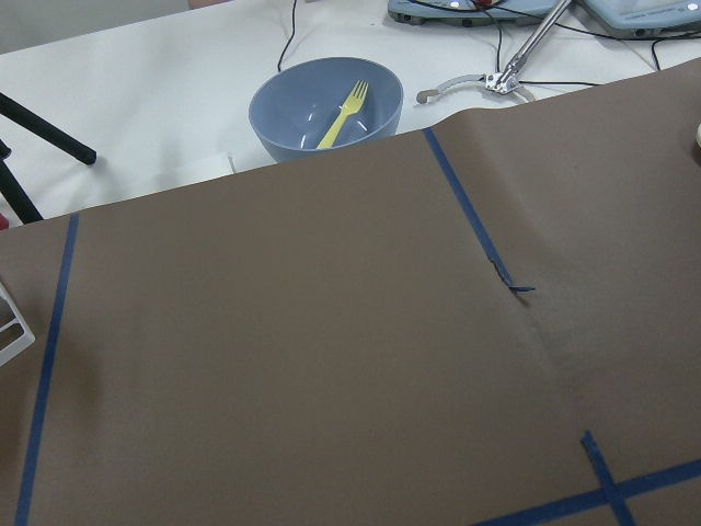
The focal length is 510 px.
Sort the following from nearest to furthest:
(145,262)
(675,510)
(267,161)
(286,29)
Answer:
(675,510), (145,262), (267,161), (286,29)

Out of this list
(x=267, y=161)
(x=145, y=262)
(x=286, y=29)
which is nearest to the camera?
(x=145, y=262)

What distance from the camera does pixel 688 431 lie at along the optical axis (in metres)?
0.346

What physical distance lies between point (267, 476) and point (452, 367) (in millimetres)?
159

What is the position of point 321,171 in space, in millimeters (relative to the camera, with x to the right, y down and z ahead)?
(-32, -102, 549)

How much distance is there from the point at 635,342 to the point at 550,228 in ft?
0.410

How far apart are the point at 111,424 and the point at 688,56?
2.941ft

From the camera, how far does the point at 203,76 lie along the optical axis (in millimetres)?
887

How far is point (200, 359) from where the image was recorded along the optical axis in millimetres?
426

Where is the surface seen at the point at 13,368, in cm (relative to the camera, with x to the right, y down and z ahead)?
(-29.4, 9.0, 44.2)

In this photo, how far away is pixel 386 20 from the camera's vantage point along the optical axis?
3.048 ft

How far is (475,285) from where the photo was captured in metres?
0.438

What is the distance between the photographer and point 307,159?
56.3 cm

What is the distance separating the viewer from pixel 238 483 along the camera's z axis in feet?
1.185

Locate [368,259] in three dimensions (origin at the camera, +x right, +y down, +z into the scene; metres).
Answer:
(0.016, -0.006, 0.470)

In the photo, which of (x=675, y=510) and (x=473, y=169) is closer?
(x=675, y=510)

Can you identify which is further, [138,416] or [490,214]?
[490,214]

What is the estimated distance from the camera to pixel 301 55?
0.890m

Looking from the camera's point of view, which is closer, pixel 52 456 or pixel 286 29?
pixel 52 456

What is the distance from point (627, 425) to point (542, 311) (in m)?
0.103

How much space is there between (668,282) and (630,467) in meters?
0.164

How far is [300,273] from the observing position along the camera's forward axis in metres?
0.469

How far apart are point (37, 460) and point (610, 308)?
464 millimetres
